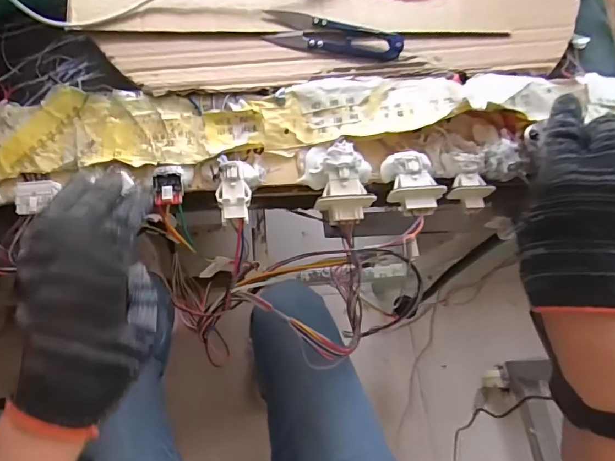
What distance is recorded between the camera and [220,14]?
378 mm

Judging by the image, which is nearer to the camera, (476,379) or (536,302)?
(536,302)

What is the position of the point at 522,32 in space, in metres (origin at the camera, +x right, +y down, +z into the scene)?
(0.189, -0.178, 0.429)

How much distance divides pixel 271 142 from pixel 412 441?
931 millimetres

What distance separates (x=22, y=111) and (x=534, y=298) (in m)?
0.41

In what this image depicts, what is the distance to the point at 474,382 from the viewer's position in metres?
1.12

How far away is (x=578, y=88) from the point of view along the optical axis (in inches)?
15.68

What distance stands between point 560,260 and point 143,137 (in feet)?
1.00

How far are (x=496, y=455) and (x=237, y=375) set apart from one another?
0.60 meters

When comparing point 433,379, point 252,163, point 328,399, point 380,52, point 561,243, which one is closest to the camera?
point 561,243

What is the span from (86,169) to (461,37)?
34.3 cm

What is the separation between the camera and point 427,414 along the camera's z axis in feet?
3.52

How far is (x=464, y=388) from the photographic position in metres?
1.12

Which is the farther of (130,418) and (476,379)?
(476,379)

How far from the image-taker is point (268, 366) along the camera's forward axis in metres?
0.60

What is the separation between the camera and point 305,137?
0.36 metres

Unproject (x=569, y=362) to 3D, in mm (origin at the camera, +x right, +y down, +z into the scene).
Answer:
(165, 85, 312)

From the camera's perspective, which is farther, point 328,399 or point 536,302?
point 328,399

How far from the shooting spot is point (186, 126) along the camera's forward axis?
0.34 metres

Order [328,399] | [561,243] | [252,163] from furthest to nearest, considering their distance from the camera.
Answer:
1. [328,399]
2. [252,163]
3. [561,243]

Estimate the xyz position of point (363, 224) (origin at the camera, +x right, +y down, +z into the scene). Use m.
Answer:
(0.061, -0.007, 0.528)

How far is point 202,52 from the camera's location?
36.8cm

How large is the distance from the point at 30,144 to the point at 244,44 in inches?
7.74
